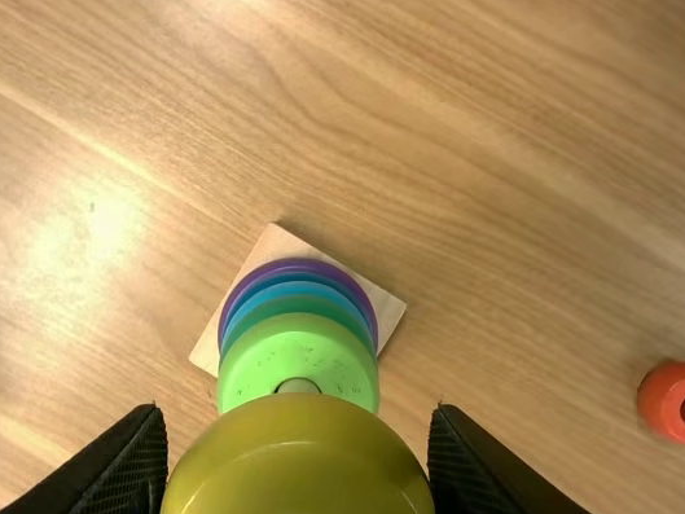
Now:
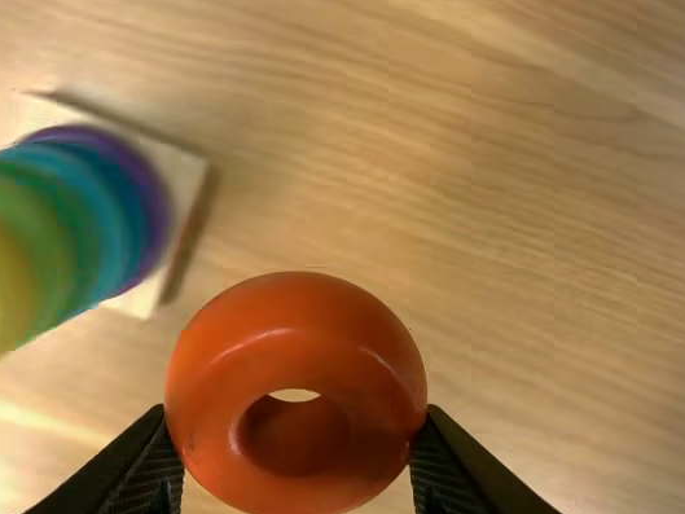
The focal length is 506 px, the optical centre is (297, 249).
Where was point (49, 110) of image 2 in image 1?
[289, 239]
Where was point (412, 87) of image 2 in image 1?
[581, 273]
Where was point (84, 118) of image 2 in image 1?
[314, 250]
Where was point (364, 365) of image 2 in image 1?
moved
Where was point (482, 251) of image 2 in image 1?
[619, 424]
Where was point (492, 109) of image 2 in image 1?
[645, 303]
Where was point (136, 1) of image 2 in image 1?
[371, 165]
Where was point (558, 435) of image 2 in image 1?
out of view
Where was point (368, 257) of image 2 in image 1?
[518, 411]
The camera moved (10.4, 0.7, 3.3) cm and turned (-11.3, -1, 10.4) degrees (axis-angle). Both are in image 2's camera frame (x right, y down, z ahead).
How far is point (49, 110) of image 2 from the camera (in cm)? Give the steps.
Match in image 1: (289, 239)
Lens distortion: small
With the camera's turn undone = (289, 239) rotated by (11.3, 1, -10.4) degrees = (287, 139)
Shift in x = 287 - 49 = 238 px
Pixels from centre = 287 - 297 = -10 px
Depth = (focal length * move right - pixels from centre * move ahead) / shift = (506 * 10.4 - (-10) * 3.3) / 238 = (5262.4 - (-33)) / 238 = 5295.4 / 238 = 22.2 cm
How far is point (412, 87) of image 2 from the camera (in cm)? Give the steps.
Match in image 1: (581, 273)
Lens distortion: small
With the camera's turn undone = (581, 273) rotated by (11.3, 1, -10.4) degrees = (589, 118)
Shift in x = 589 - 412 = 177 px
Pixels from centre = 589 - 297 = 292 px
Depth = (focal length * move right - pixels from centre * move ahead) / shift = (506 * 10.4 - 292 * 3.3) / 177 = (5262.4 - 963.6) / 177 = 4298.8 / 177 = 24.3 cm
